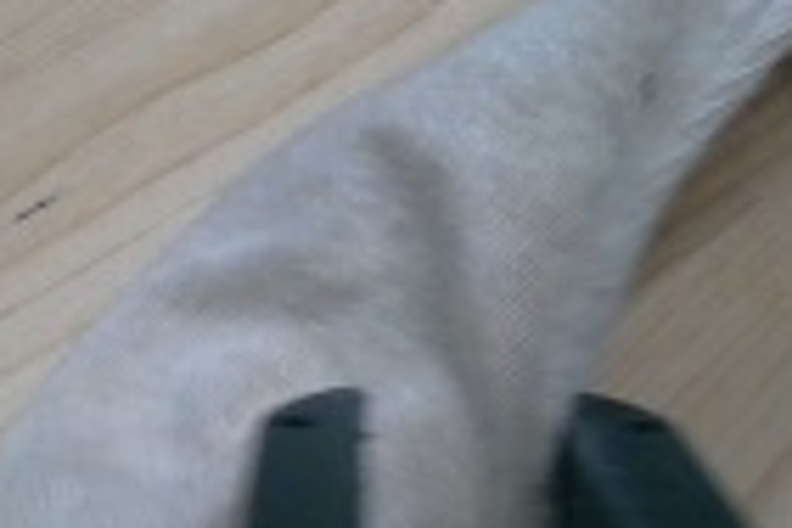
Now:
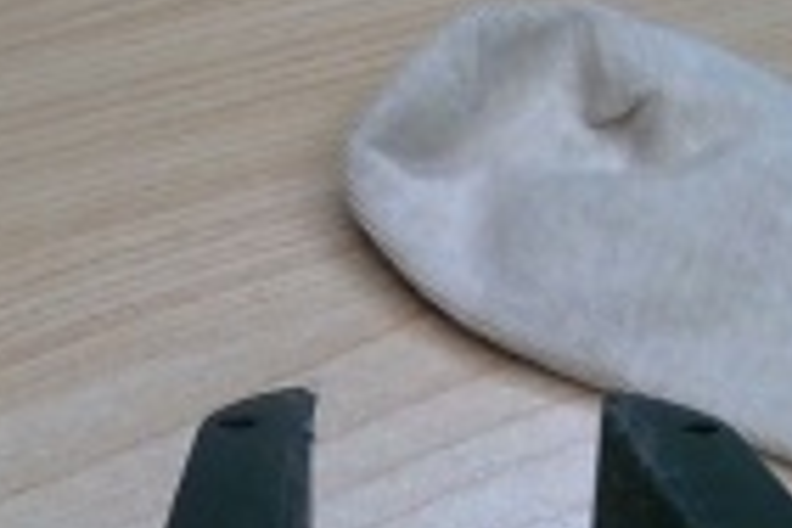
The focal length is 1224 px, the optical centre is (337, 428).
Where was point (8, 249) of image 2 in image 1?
out of view
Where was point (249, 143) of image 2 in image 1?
out of view
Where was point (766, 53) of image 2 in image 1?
out of view
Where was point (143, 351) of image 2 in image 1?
out of view
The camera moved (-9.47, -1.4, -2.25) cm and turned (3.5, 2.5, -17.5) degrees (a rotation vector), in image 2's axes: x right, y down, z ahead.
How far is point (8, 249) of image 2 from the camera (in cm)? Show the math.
Match in image 1: out of view, so can't triangulate
Depth ~ 17.0 cm
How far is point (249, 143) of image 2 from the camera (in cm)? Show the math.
Match in image 1: out of view, so can't triangulate
Depth ~ 19.0 cm
